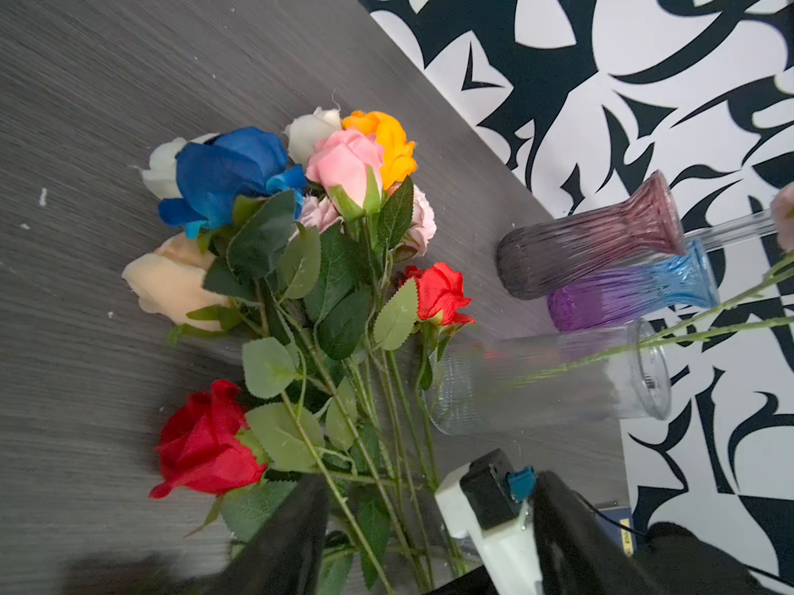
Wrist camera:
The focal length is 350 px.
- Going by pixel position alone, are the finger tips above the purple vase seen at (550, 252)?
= nope
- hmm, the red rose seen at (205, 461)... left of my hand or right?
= left
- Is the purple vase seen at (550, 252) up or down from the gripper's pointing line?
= down
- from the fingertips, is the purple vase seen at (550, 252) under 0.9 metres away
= yep
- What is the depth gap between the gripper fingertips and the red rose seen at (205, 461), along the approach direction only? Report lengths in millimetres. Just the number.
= 64
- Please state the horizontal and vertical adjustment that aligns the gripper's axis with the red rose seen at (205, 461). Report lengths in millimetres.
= 112 to the left, then 63 down
